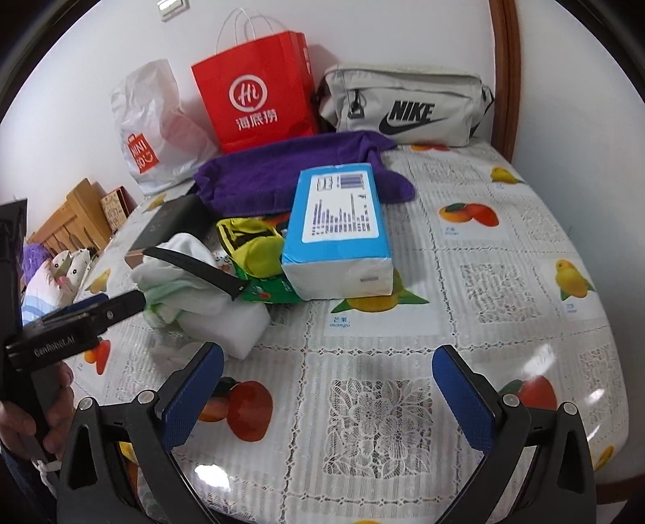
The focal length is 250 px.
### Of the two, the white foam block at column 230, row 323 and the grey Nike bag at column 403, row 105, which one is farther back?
The grey Nike bag

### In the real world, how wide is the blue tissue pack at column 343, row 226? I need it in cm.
8.6 cm

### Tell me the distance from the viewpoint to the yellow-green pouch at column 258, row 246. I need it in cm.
22.5 cm

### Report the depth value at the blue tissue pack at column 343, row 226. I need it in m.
0.209 m

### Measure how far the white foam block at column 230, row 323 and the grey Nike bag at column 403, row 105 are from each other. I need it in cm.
46.7 cm

